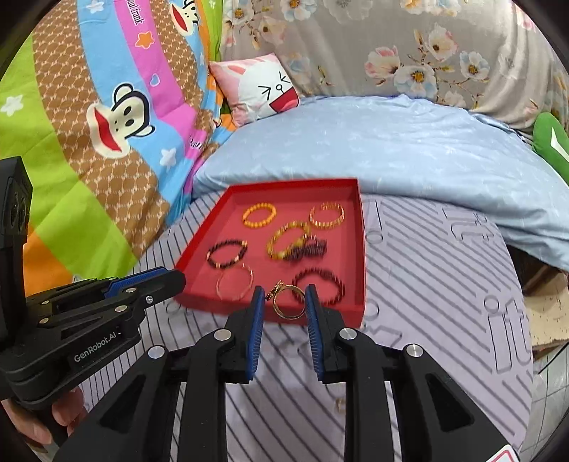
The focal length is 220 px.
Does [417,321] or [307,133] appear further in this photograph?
[307,133]

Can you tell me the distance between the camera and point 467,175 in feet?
1.087

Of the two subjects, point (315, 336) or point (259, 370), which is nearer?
point (315, 336)

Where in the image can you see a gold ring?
[289,302]

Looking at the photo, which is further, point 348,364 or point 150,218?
point 150,218

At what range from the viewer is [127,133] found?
0.385 metres

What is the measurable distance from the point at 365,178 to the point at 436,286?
23.7 cm

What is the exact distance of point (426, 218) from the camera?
31.2cm

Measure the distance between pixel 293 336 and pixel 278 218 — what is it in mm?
214

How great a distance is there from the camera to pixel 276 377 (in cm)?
19.5

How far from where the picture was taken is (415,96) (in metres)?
0.772

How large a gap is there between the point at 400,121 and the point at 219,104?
2.246ft

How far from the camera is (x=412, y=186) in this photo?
1.141 feet

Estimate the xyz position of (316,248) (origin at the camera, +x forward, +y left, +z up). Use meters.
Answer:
(0.304, -0.043, -0.013)

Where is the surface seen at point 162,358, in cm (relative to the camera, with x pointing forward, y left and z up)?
(6.1, 4.4, -4.2)

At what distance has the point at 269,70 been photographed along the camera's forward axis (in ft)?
2.526

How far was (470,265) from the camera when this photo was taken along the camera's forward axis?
229 mm

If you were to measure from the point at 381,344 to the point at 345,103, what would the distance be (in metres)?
0.982
